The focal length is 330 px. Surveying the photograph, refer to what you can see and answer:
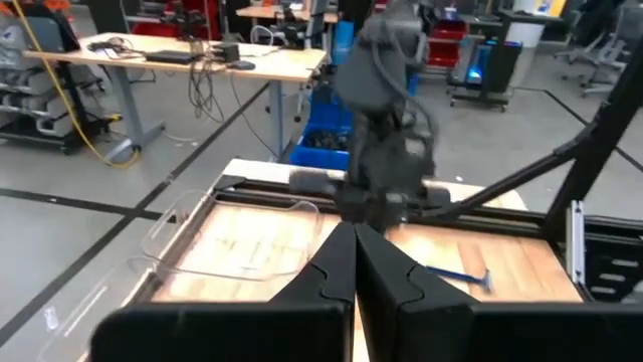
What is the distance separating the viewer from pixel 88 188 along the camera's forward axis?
212.8cm

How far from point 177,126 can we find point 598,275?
10.042ft

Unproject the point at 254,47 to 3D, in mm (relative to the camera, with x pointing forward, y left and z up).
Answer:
(2341, 502, 983)

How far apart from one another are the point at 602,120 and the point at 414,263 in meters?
0.643

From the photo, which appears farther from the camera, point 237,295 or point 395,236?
point 395,236

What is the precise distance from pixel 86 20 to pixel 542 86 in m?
6.573

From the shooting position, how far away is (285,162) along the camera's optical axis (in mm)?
2544

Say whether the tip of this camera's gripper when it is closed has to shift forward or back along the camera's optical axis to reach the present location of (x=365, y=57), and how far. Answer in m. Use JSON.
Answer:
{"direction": "forward", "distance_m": 0.182}

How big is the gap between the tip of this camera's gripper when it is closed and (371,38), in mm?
234

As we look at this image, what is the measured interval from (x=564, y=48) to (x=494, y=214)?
6.416 m

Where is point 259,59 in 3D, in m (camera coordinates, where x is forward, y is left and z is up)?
(2.091, 0.415, 0.799)

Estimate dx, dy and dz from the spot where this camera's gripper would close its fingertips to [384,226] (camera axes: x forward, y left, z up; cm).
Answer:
(25.5, -5.7, -2.9)

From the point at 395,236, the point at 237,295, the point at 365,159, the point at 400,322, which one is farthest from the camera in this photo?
the point at 395,236

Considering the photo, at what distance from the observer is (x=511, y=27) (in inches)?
137.01

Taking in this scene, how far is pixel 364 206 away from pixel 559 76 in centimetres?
605.1

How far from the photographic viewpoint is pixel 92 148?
2.410 metres

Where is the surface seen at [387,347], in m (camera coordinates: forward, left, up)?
(0.068, -0.013, -0.034)

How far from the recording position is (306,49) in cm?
240.9

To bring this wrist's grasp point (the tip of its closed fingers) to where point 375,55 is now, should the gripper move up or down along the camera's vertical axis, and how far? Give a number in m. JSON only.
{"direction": "up", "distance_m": 0.132}

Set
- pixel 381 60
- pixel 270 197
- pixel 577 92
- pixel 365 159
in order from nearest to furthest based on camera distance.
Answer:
1. pixel 381 60
2. pixel 365 159
3. pixel 270 197
4. pixel 577 92

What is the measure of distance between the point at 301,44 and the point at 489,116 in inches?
88.21

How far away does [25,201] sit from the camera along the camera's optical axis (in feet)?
6.535

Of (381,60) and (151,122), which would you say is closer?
(381,60)

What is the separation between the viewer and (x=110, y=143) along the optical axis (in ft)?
8.570

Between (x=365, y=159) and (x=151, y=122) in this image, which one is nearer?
(x=365, y=159)

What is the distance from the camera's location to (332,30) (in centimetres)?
358.7

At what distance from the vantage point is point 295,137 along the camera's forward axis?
287.7 cm
